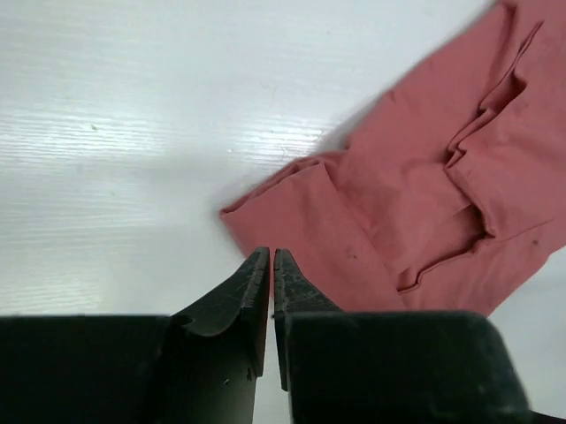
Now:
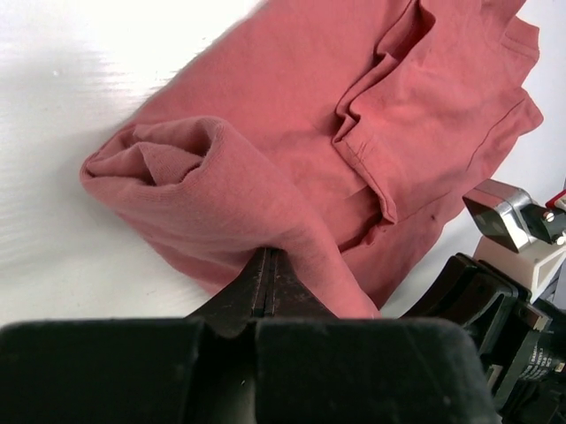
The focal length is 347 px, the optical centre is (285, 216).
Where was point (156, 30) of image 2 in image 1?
[287, 134]
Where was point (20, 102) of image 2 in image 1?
[208, 163]
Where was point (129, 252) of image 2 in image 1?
[237, 265]
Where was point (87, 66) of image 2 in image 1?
[246, 149]
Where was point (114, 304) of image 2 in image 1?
hidden
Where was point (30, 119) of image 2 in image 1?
[210, 173]
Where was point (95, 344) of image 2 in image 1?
on the gripper
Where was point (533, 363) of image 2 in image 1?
out of view
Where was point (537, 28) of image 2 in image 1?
out of view
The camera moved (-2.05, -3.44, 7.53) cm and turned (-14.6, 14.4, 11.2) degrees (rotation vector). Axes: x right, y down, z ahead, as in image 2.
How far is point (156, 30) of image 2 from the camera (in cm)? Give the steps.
Same point in image 1: (287, 134)
Lens distortion: small
Without the rotation = (287, 134) rotated by (14.6, -14.4, -11.2) degrees = (165, 38)
Shift in x = 165 - 156 = 9 px, too small to triangulate
Depth ≈ 15.6 cm
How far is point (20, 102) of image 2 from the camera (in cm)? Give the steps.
Same point in image 1: (208, 163)
Lens distortion: small
Without the rotation = (208, 163) rotated by (14.6, -14.4, -11.2) degrees = (78, 85)
Shift in x = 78 - 20 = 58 px
Pixels from centre = 78 - 285 = -207 px
Depth = (focal length × move right - pixels from centre × move ahead) / shift = (347 × (-2.05) - (-207) × 7.53) / 58 = (-711.35 - (-1558.71)) / 58 = 847.36 / 58 = 14.6 cm
